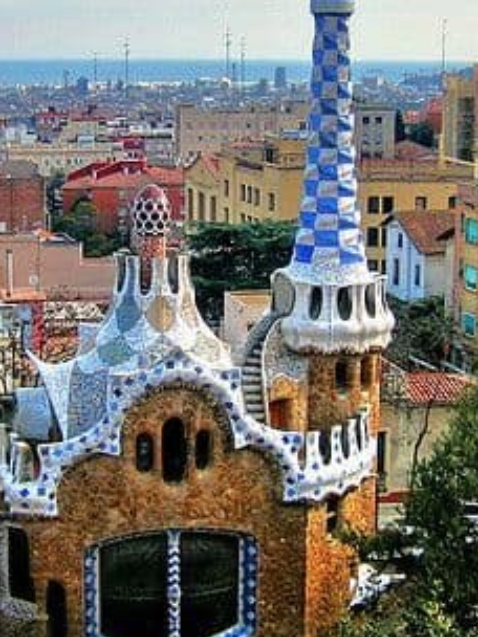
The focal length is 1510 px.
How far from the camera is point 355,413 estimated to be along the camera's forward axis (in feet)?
88.2

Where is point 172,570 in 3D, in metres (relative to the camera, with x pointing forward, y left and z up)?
(24.40, 1.06, -4.04)

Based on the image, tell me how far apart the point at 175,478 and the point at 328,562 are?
3.16 metres

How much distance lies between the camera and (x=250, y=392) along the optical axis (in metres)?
26.3

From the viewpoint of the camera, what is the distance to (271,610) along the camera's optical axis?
82.2ft

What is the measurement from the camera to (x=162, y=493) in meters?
24.1

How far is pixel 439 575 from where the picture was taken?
21.9m

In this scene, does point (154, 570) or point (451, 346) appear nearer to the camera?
point (154, 570)

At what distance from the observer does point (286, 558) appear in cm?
2499

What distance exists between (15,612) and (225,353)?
547cm

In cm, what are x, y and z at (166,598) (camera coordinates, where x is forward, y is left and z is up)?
(2449, 117, -449)

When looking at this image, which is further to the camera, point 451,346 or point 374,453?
point 451,346

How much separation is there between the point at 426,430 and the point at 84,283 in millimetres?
27704

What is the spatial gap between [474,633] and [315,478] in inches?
260

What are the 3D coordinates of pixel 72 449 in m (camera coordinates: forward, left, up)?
(23.75, 2.62, -2.06)

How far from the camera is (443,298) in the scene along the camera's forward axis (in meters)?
58.3

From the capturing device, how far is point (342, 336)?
26412 millimetres

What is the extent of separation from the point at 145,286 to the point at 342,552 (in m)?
5.56

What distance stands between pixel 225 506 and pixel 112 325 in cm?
357

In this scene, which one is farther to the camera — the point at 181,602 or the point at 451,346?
the point at 451,346

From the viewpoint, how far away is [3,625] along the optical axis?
24773 millimetres
